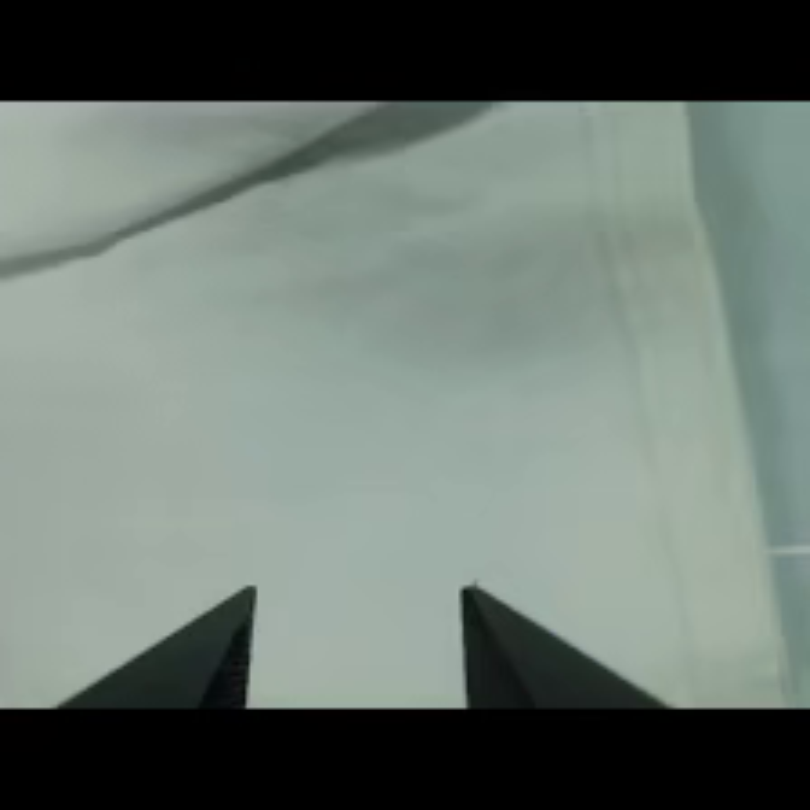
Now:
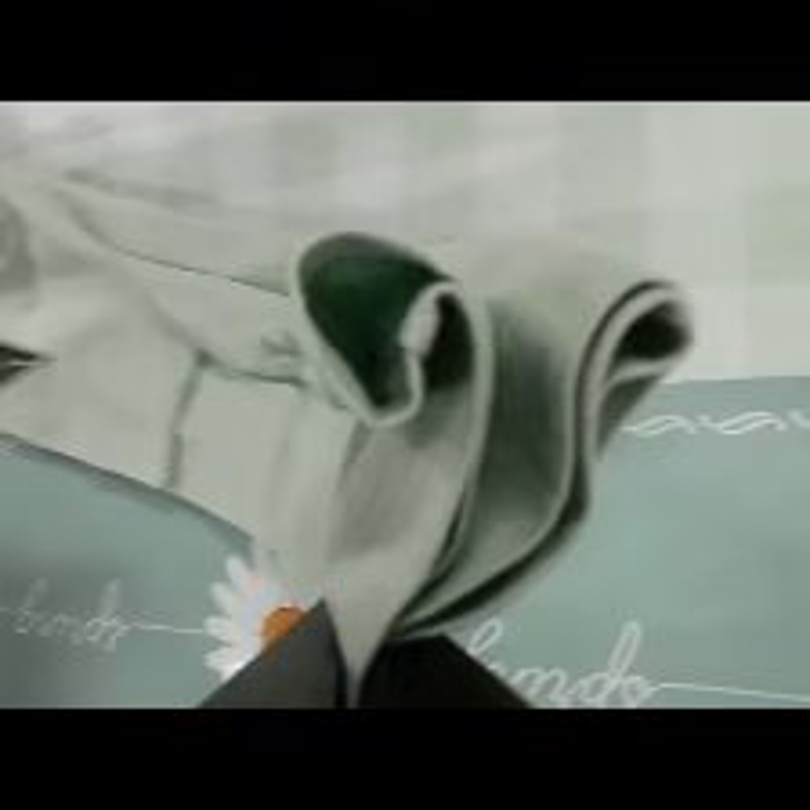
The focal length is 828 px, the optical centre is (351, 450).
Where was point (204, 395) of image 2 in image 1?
out of view
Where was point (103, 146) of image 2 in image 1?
out of view
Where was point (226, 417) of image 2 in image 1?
out of view
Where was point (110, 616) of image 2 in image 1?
out of view
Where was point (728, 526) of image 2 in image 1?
[677, 309]
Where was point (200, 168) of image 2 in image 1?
out of view
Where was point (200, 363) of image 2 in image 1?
out of view
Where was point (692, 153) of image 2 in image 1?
out of view
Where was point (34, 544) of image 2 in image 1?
out of view
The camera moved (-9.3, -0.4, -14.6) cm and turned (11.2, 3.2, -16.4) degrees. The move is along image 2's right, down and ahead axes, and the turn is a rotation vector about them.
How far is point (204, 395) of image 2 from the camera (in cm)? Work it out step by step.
Match in image 1: out of view, so can't triangulate
Depth by eye ≈ 47.0 cm
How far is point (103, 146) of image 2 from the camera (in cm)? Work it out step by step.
Match in image 1: out of view, so can't triangulate
Depth by eye ≈ 53.0 cm
